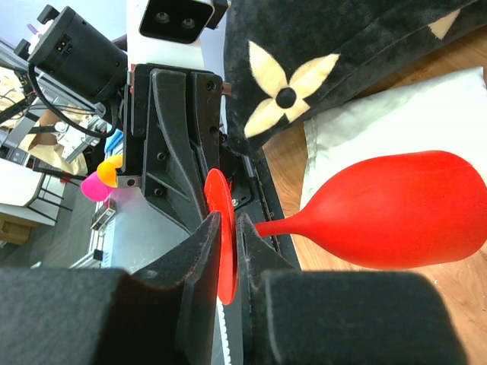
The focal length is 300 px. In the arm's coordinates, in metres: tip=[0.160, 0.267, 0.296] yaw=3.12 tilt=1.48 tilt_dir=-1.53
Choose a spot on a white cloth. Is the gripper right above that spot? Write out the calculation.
White cloth: pixel (438, 113)
Spot straight below the gripper: (376, 305)
Offset right in the picture ≈ 0.134 m
Offset up in the picture ≈ 0.221 m
Picture right, in the arm's axes = (cos(yaw), sin(yaw)) = (cos(3.12), sin(3.12)) = (-1.000, 0.022)
Picture up, in the arm's axes = (-sin(yaw), cos(yaw)) = (-0.022, -1.000)
Move = offset right · picture right + offset up · picture up = 0.134 · (-1.000, 0.022) + 0.221 · (-0.022, -1.000) = (-0.139, -0.218) m
Goal = tip + move = (0.160, 0.267) + (-0.139, -0.218) = (0.021, 0.049) m
Length of the move = √((-0.139)² + (-0.218)²) = 0.259 m
Lined up (within 0.02 m)? 0.259 ≥ 0.02, so no
